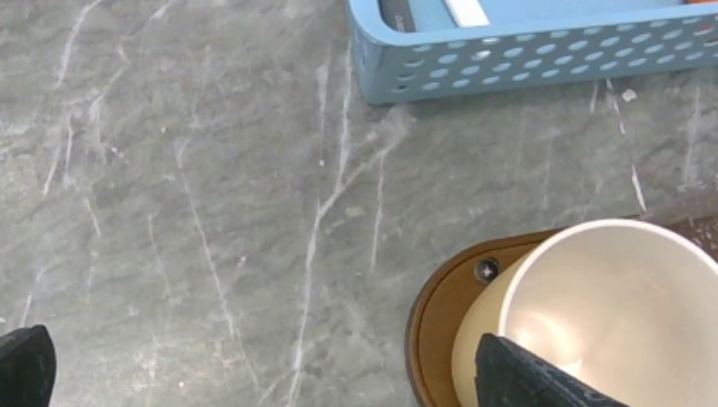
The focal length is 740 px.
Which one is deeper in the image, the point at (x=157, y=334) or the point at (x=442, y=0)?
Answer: The more distant is the point at (x=442, y=0).
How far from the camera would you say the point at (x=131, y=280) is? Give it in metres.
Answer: Somewhere near 0.341 meters.
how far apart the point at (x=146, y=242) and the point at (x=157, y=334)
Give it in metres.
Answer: The distance is about 0.044 meters.
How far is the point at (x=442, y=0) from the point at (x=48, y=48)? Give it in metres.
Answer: It comes to 0.202 meters.
